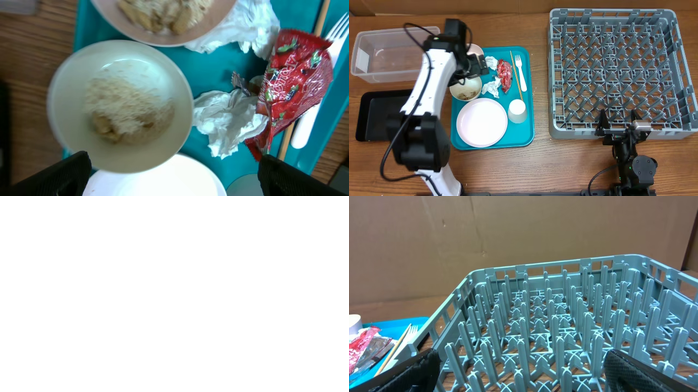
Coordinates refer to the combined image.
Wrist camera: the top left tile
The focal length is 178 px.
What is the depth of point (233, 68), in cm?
19.4
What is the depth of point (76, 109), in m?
0.166
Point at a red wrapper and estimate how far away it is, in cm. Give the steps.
Position in the image: (292, 81)
Opposite edges: (260, 88), (311, 107)
Size in the image = √((311 − 260)² + (107 − 88)²) = 54 px
True size ≈ 5.0 cm
Distance = focal length × true size / size in the image = 178 × 5.0 / 54 = 16.5 cm
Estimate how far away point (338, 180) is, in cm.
25.1
